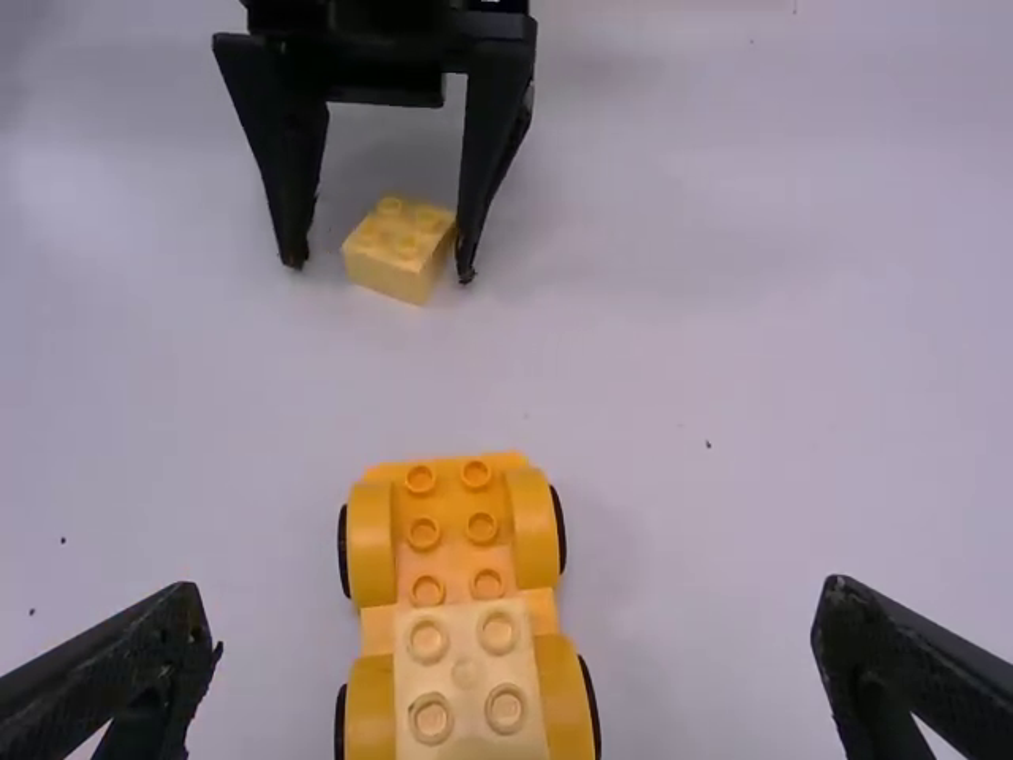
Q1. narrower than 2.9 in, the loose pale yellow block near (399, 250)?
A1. yep

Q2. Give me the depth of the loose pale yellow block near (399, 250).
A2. 231 mm

